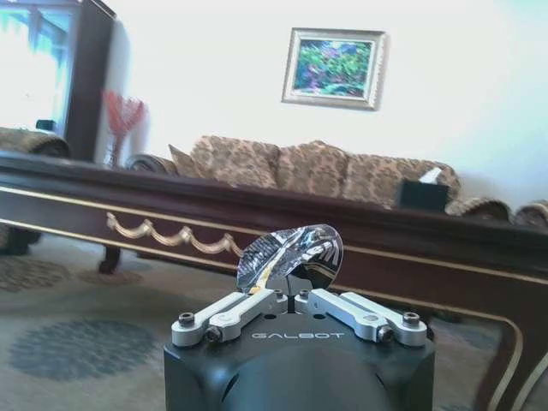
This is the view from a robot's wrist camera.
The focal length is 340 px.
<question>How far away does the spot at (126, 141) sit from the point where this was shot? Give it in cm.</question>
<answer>The spot at (126, 141) appears at a camera distance of 322.0 centimetres.</answer>
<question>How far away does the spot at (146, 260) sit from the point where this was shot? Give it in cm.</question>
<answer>The spot at (146, 260) appears at a camera distance of 209.3 centimetres.</answer>
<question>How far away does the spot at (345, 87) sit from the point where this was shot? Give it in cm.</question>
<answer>The spot at (345, 87) appears at a camera distance of 280.8 centimetres.</answer>
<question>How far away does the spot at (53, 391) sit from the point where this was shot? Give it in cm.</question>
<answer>The spot at (53, 391) appears at a camera distance of 72.8 centimetres.</answer>
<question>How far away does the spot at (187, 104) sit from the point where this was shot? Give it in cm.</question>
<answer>The spot at (187, 104) appears at a camera distance of 312.9 centimetres.</answer>
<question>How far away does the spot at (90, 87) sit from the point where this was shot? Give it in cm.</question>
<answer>The spot at (90, 87) appears at a camera distance of 313.9 centimetres.</answer>
